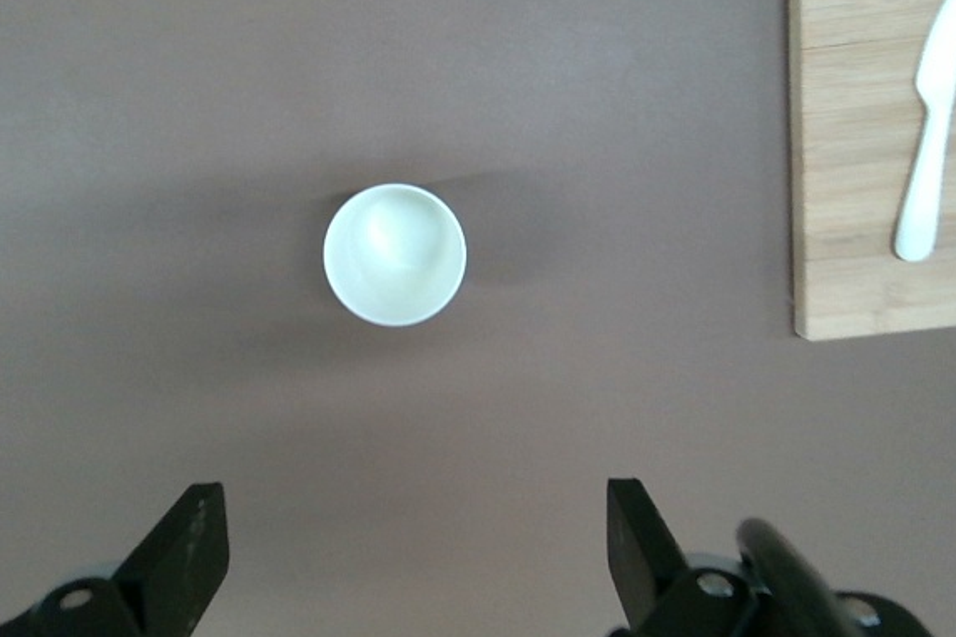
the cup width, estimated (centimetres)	7.4
